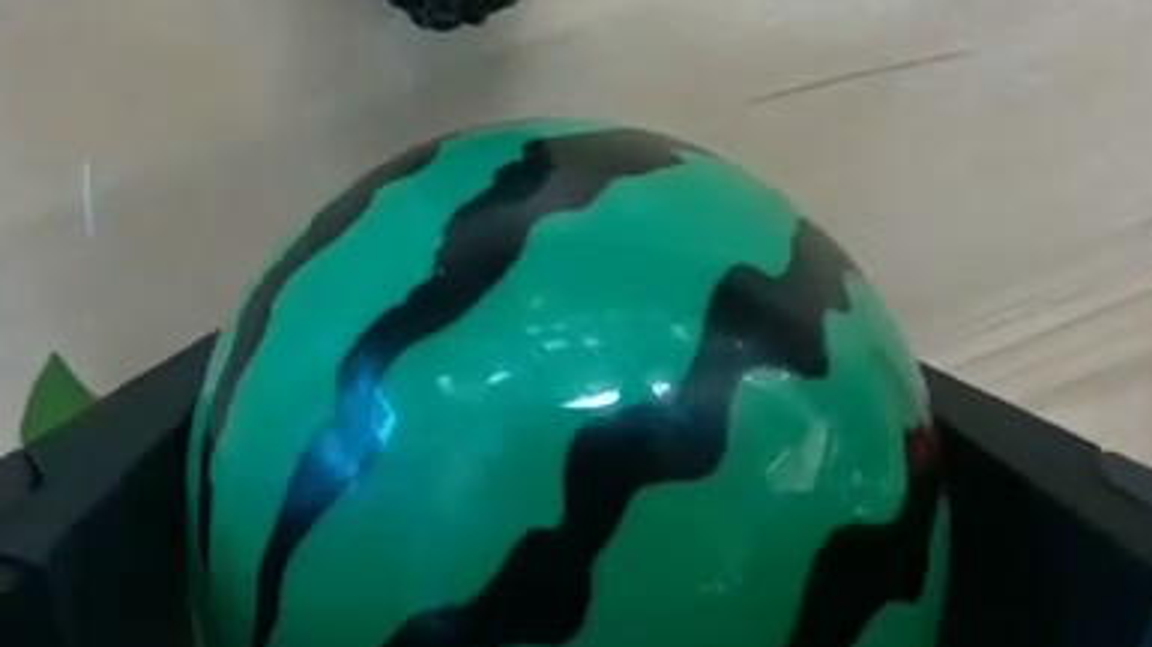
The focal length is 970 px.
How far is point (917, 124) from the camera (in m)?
0.110
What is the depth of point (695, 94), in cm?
10.6
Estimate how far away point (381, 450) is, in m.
0.065
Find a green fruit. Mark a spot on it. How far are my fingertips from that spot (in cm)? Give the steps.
Where the fingertips would meet: at (552, 378), depth ≈ 11.0 cm
Green fruit: at (570, 510), depth ≈ 6.3 cm
Forward = object depth - fingertip depth = 6.3 - 11.0 = -4.7 cm
Right of the fingertips ≈ -0.3 cm
Down from the fingertips ≈ 0.1 cm
Total distance = √(forward² + right² + down²) = √((-4.7)² + (-0.3)² + 0.1²) = 4.7 cm
